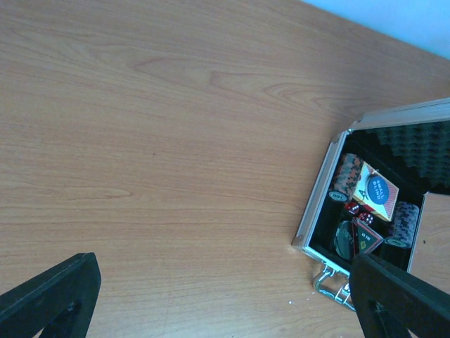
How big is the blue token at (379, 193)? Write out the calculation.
Actual span ≈ 4.7 cm
Endpoints: (372, 176), (383, 203)
Apparent span = sqrt((383 - 372)^2 + (203 - 176)^2) = 29 px
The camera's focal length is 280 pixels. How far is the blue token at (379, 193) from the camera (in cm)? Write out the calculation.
Depth = focal length * actual span / apparent span = 280 * 4.7 / 29 = 45.4 cm
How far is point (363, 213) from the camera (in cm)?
45.5
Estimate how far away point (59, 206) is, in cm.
30.1
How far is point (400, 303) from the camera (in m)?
0.069
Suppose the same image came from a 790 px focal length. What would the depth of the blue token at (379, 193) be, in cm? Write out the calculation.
Depth = focal length * actual span / apparent span = 790 * 4.7 / 29 = 128.0 cm
